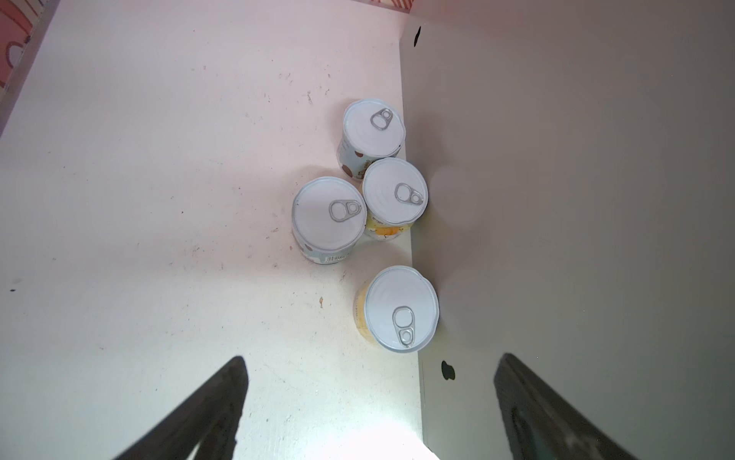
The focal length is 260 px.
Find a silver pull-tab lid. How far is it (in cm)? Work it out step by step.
Location: (343, 208)
Edges: (329, 211), (360, 211)
Span in the image = 360 − 329 = 31 px
Actual span ≈ 3.2 cm
Depth = focal length × actual span / span in the image = 260 × 3.2 / 31 = 26.8 cm
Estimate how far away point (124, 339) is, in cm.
23.9
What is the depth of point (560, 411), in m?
0.067
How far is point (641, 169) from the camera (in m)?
0.102
